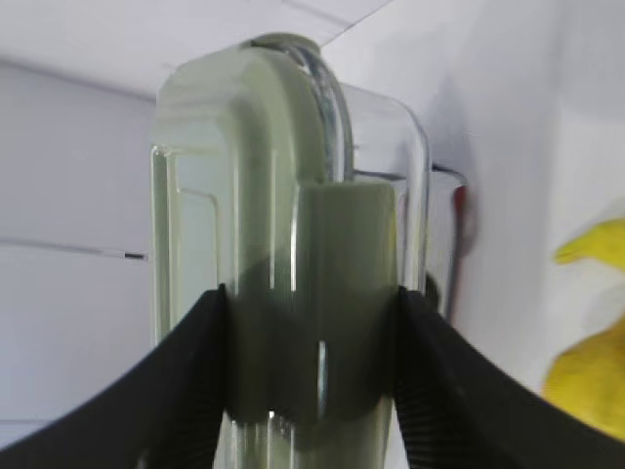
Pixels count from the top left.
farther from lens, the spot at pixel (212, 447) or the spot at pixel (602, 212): the spot at pixel (602, 212)
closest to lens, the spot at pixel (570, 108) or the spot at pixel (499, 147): the spot at pixel (570, 108)
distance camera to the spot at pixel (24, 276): 92.3 cm
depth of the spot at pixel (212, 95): 11.5 cm
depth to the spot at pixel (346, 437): 9.6 cm
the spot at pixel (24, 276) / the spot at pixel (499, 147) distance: 89.3 cm
